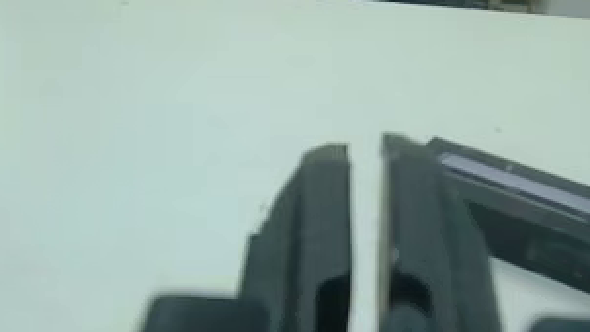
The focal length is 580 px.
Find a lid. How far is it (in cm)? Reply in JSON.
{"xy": [534, 213], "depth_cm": 26.1}
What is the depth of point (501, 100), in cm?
45.2
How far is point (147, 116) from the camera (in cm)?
37.7
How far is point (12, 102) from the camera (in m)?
0.377
